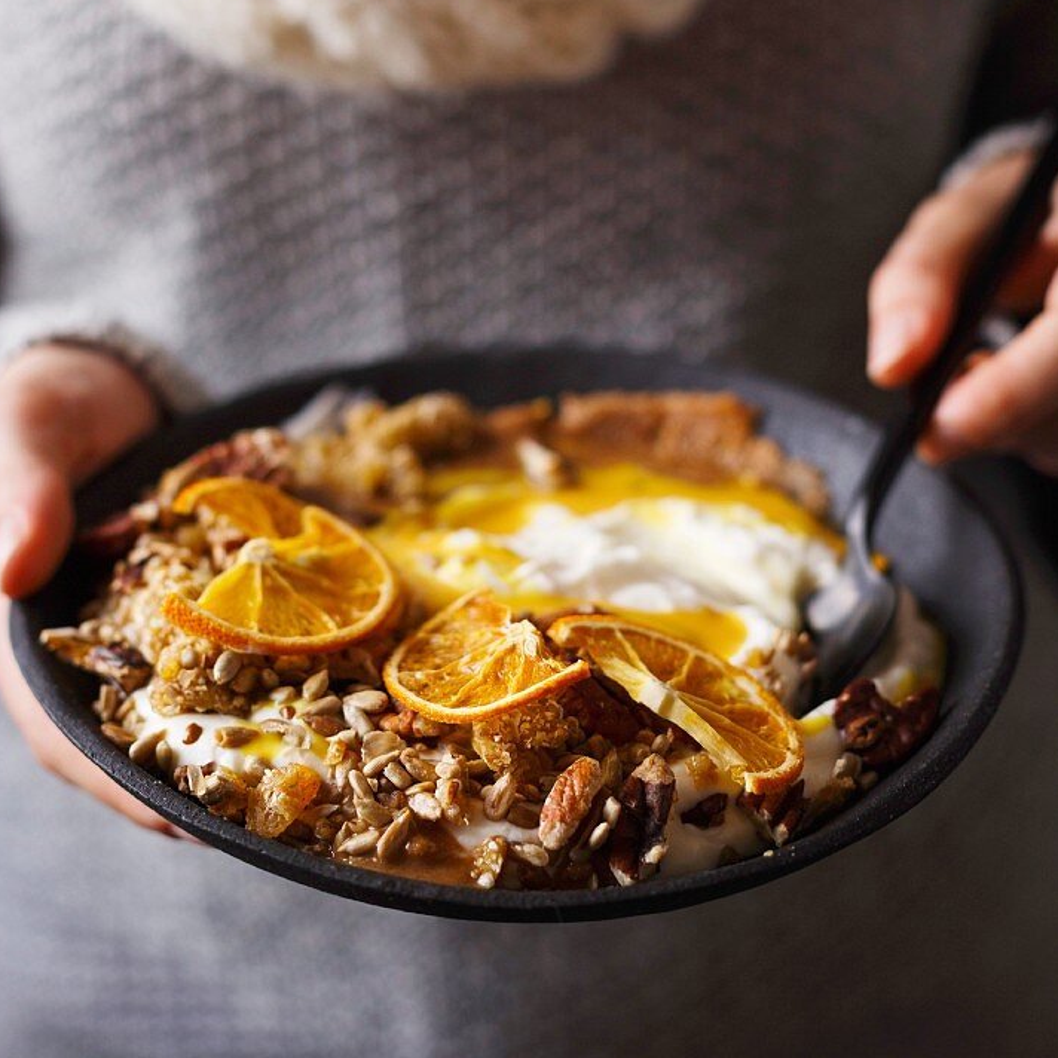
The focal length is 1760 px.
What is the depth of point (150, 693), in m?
0.352
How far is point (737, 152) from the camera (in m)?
0.556
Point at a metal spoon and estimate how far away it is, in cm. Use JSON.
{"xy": [864, 580], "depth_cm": 40.0}
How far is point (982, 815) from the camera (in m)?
0.564
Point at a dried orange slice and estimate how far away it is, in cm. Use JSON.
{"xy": [693, 696], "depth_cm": 34.9}
